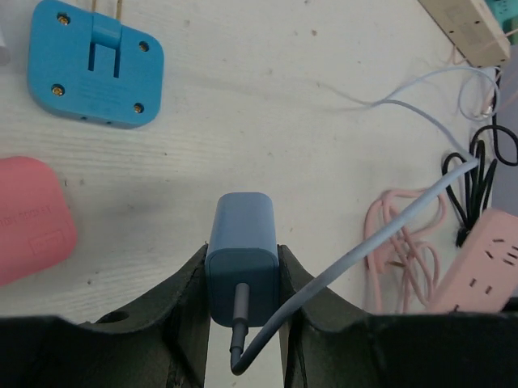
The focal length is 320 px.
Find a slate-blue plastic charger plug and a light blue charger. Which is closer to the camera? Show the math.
Slate-blue plastic charger plug: at (241, 254), depth ~ 11.0 cm
Light blue charger: at (95, 70), depth ~ 16.5 cm
Comparison: 11.0 < 16.5
Closer to the camera: slate-blue plastic charger plug
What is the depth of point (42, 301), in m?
0.168
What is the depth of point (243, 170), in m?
0.246
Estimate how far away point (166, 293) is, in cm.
8.9
